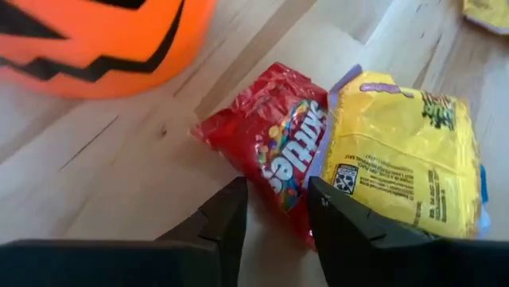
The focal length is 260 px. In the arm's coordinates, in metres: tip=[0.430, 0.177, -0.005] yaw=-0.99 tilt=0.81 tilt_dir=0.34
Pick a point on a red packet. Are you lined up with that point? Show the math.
Red packet: at (273, 143)
Going straight down, the gripper lands at: (280, 190)
Gap right in the image ~ -0.005 m
Gap up in the image ~ 0.018 m
Image right, in the arm's axes = (cos(yaw), sin(yaw)) = (cos(-0.99), sin(-0.99)) = (0.549, -0.836)
Image up, in the arm's axes = (-sin(yaw), cos(yaw)) = (0.836, 0.549)
Move = gap right * image right + gap up * image up = -0.005 * (0.549, -0.836) + 0.018 * (0.836, 0.549) = (0.012, 0.014) m
Target = tip + move = (0.430, 0.177) + (0.012, 0.014) = (0.442, 0.191) m
Length of the move = sqrt(0.012**2 + 0.014**2) = 0.018 m
Lined up (within 0.02 m)? 0.018 < 0.02, so yes
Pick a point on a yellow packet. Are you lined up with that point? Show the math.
Yellow packet: at (402, 151)
Going straight down, the gripper lands at: (280, 190)
Gap right in the image ~ 0.053 m
Gap up in the image ~ 0.017 m
Image right, in the arm's axes = (cos(yaw), sin(yaw)) = (cos(-0.99), sin(-0.99)) = (0.549, -0.836)
Image up, in the arm's axes = (-sin(yaw), cos(yaw)) = (0.836, 0.549)
Move = gap right * image right + gap up * image up = 0.053 * (0.549, -0.836) + 0.017 * (0.836, 0.549) = (0.043, -0.035) m
Target = tip + move = (0.430, 0.177) + (0.043, -0.035) = (0.473, 0.142) m
Length of the move = sqrt(0.043**2 + (-0.035)**2) = 0.055 m
Lined up (within 0.02 m)? 0.055 >= 0.02, so no
